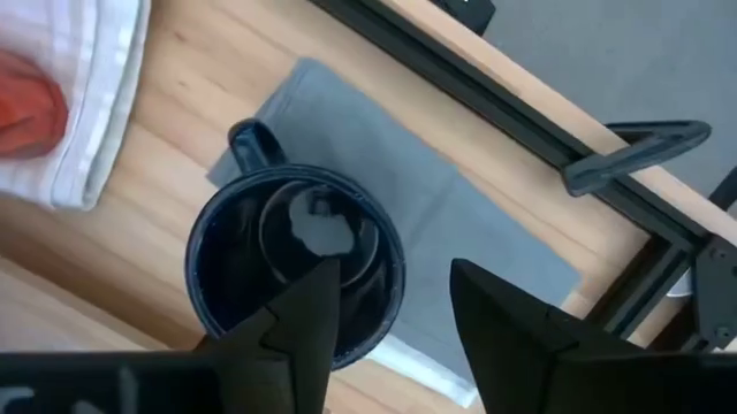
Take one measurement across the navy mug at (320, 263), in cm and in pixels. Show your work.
Real size ≈ 9.9 cm
Opposite edges: (200, 214), (402, 297)
Size in the image = √((402 − 200)² + (297 − 214)²) = 218 px
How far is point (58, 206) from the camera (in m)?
0.248
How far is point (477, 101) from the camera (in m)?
0.242
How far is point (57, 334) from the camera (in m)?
0.237
